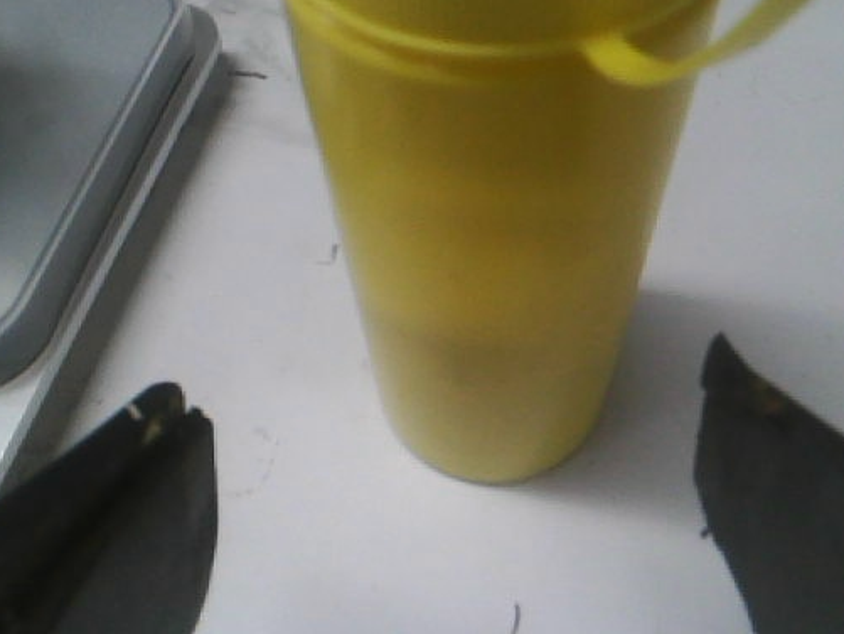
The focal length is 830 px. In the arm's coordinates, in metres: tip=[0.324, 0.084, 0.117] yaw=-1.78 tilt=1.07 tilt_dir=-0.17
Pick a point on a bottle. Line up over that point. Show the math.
Bottle: pixel (497, 145)
Where the gripper would land: (481, 625)
Gap right in the image ≈ 0.008 m
Gap up in the image ≈ 0.024 m
Image right, in the arm's axes = (cos(yaw), sin(yaw)) = (cos(-1.78), sin(-1.78)) = (-0.208, -0.978)
Image up, in the arm's axes = (-sin(yaw), cos(yaw)) = (0.978, -0.208)
Move = gap right * image right + gap up * image up = 0.008 * (-0.208, -0.978) + 0.024 * (0.978, -0.208) = (0.022, -0.013) m
New position = tip + move = (0.324, 0.084) + (0.022, -0.013) = (0.346, 0.071) m
Length of the move = sqrt(0.022^2 + (-0.013)^2) = 0.026 m
Lined up before moving (within 0.02 m)? 0.026 >= 0.02, so no
